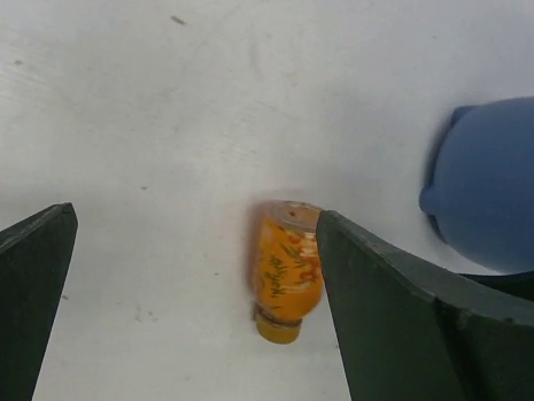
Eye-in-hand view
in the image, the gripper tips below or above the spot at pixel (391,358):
above
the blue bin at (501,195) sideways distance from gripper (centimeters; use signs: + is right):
29.6
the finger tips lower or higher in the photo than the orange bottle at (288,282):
higher
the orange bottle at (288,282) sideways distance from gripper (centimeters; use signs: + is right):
6.7
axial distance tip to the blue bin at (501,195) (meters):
0.184
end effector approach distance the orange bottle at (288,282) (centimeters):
7.6
